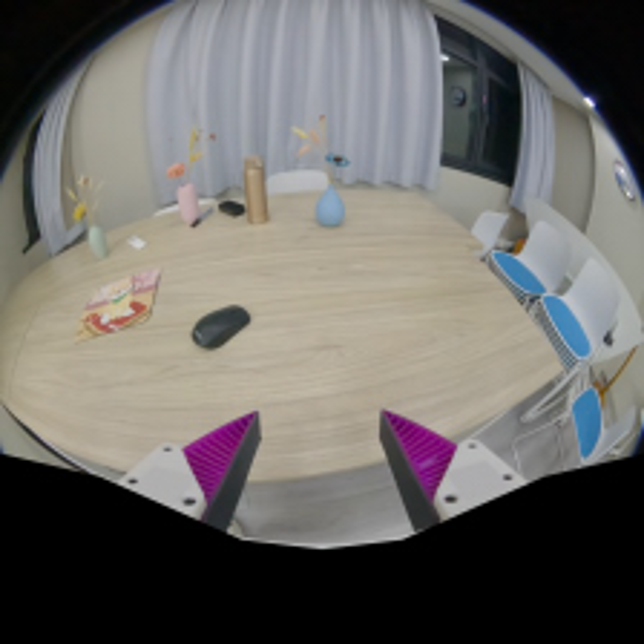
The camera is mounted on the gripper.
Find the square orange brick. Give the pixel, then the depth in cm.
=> I'd need a view that shows the square orange brick, and this one doesn't.
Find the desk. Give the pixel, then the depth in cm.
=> (346,317), 45.5 cm
